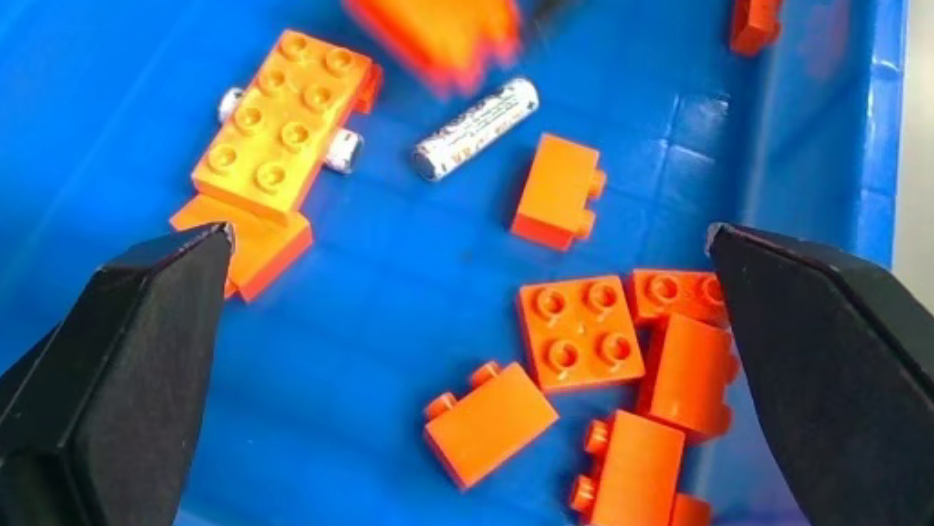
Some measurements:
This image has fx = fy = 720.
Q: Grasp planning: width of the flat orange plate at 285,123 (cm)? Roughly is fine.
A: Around 3 centimetres across.
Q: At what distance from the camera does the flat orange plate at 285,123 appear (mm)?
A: It's roughly 204 millimetres from the lens.
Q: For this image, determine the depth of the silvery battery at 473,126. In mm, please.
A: Roughly 216 millimetres.
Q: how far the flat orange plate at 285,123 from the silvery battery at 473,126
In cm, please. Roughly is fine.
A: Approximately 6 centimetres.
